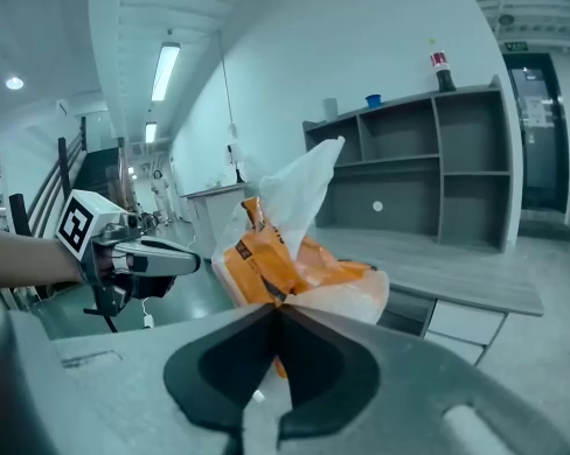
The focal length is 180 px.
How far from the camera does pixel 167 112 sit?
2810mm

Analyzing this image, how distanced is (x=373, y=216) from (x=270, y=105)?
3.581ft

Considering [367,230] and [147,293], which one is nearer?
[147,293]

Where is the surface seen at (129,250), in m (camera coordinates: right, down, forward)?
(-0.188, 0.031, 0.171)

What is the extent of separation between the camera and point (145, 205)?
12.653ft

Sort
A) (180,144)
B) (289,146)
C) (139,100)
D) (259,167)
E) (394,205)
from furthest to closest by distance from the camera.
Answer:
(180,144)
(139,100)
(259,167)
(289,146)
(394,205)

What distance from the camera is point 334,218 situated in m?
1.066

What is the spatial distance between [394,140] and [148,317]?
1.757m

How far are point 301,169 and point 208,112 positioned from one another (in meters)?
2.538

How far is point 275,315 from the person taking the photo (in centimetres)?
10.1

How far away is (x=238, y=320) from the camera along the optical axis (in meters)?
0.083

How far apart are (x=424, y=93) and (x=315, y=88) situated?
0.606m

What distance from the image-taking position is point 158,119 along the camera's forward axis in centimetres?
296.5

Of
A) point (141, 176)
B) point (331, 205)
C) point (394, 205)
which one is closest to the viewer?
point (394, 205)

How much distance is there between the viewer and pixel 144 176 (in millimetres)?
3728

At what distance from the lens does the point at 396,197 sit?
2.508ft

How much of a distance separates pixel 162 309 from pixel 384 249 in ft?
5.163

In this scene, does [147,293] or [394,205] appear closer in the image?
[147,293]

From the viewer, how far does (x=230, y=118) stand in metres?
1.602

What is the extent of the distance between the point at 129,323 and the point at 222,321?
1.435 metres

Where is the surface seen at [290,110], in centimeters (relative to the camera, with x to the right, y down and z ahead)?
(4.0, -80.2, 105.9)

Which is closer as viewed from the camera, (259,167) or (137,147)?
(259,167)

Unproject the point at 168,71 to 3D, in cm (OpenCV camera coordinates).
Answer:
(-135.7, -180.3, 137.4)
